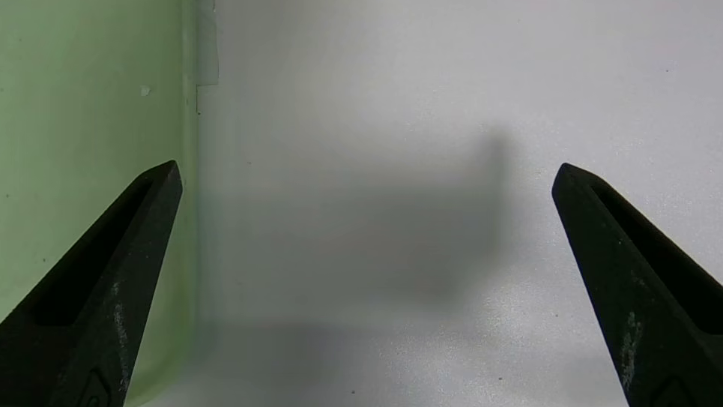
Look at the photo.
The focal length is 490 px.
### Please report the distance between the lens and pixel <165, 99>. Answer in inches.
6.4 inches

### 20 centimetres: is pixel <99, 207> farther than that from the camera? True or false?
false

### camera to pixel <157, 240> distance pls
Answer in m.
0.105 metres

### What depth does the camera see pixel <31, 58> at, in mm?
162 millimetres

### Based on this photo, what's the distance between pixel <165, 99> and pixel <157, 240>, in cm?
7.5 centimetres

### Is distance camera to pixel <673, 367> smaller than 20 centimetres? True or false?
true

